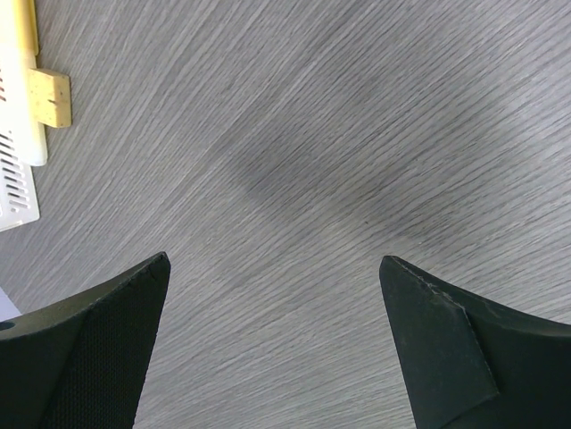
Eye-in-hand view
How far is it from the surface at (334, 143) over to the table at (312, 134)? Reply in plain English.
The table at (312, 134) lies at a distance from the surface at (334, 143) of about 11 mm.
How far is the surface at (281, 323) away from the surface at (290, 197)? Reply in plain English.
The surface at (290, 197) lies at a distance from the surface at (281, 323) of about 81 mm.
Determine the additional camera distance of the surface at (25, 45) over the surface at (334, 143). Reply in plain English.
Taking the surface at (334, 143) as the reference, the surface at (25, 45) is farther away by 47 mm.
